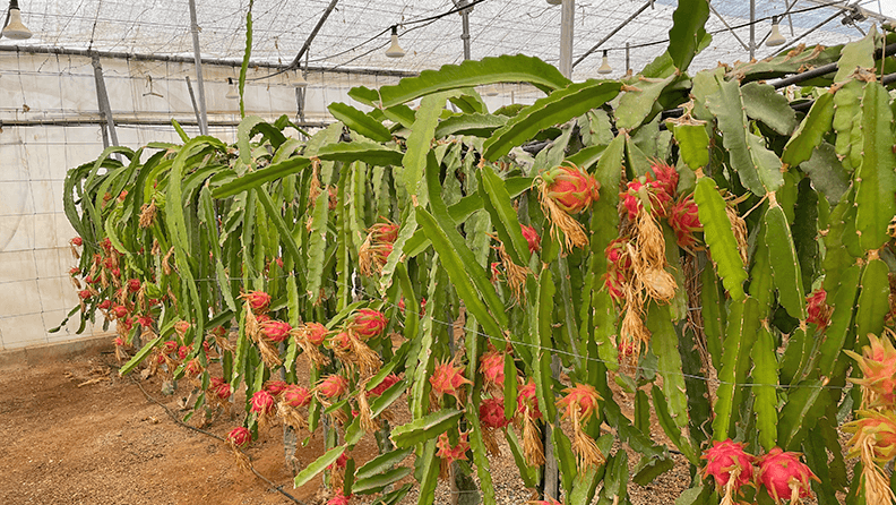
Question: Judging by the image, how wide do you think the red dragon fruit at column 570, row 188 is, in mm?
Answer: About 75 mm

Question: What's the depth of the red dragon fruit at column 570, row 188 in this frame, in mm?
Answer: About 1113 mm

